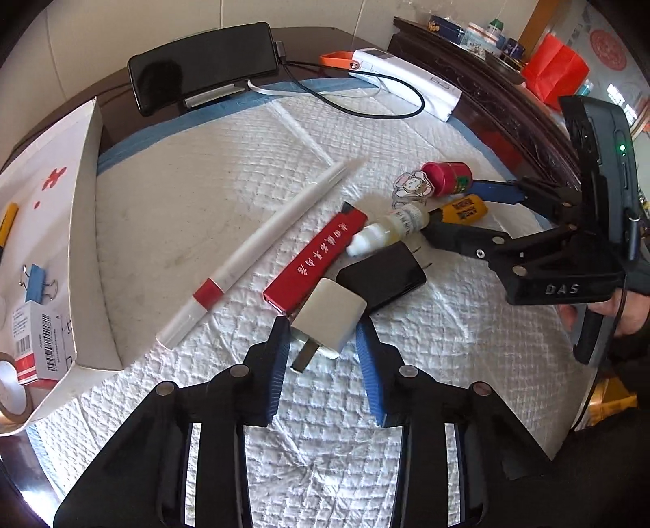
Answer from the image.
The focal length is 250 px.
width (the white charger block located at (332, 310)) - 24 millimeters.
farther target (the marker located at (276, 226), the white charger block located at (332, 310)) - The marker.
